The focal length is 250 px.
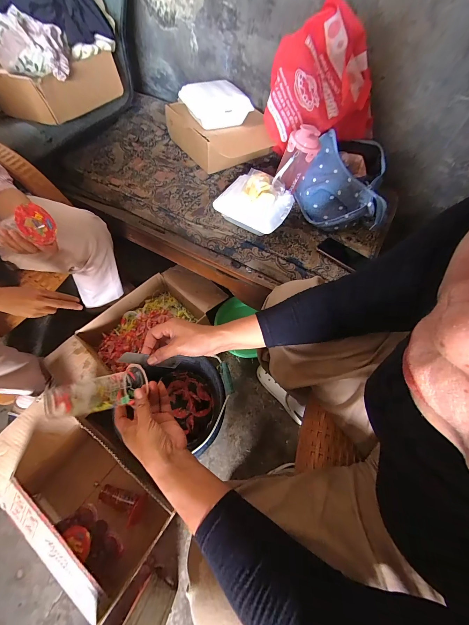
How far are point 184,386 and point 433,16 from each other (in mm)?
1099

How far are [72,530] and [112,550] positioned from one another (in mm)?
132

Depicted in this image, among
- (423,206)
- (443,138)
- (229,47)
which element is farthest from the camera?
(423,206)

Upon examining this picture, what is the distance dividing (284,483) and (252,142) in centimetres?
87.1

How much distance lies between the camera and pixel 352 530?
1.079 feet

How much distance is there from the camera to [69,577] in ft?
1.660

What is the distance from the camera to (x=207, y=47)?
2.589 ft

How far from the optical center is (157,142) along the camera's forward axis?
86.4cm

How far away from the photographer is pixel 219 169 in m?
0.785

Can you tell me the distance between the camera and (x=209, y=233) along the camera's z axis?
2.312 ft

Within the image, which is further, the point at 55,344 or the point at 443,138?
the point at 55,344

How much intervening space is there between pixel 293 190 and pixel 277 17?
0.439 metres

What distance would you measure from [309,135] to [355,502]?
748 millimetres

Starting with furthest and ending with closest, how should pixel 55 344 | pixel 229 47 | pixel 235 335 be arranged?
1. pixel 55 344
2. pixel 229 47
3. pixel 235 335

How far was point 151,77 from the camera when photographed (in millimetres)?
972

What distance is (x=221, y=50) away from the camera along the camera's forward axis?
784 millimetres

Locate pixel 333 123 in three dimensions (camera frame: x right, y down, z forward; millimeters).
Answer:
(283, -541, 719)

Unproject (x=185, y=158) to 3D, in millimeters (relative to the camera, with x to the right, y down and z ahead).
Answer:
(-161, -510, 831)

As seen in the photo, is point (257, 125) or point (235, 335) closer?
point (235, 335)

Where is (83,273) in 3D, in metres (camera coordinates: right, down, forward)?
(-0.401, -0.103, 0.665)

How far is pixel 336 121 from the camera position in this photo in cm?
71.6

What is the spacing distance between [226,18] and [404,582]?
1250 mm

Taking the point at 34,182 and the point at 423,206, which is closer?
the point at 34,182
